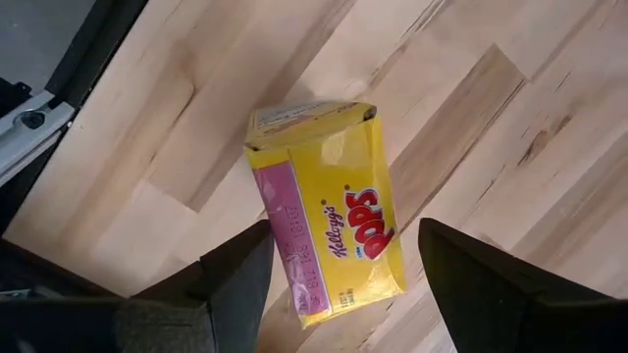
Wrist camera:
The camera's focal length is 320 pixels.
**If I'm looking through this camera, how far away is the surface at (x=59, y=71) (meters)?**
0.191 meters

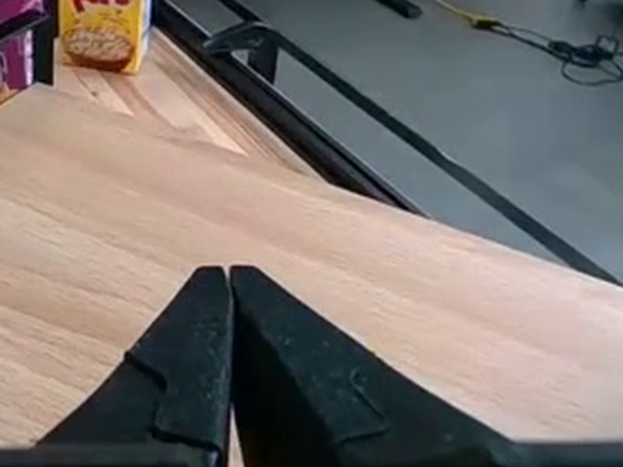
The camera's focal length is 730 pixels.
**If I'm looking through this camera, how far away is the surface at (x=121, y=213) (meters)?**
0.243 meters

